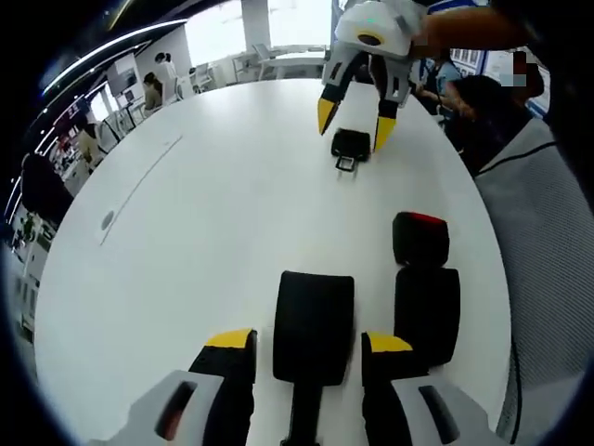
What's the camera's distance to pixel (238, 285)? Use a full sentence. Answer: The z-distance from the camera to pixel (238, 285) is 161 millimetres.
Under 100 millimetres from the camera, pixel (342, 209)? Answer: No.
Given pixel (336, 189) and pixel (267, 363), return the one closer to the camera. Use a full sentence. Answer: Between pixel (336, 189) and pixel (267, 363), the one more in the foreground is pixel (267, 363).
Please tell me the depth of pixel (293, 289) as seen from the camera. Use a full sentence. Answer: The camera is separated from pixel (293, 289) by 127 millimetres.
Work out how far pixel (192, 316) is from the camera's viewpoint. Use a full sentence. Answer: From where the picture was taken, pixel (192, 316) is about 145 millimetres away.
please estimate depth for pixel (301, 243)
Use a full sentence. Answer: Looking through the camera, pixel (301, 243) is about 181 millimetres away.
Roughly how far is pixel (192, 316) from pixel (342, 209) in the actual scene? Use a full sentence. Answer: The segment joining pixel (192, 316) and pixel (342, 209) has a length of 180 millimetres.
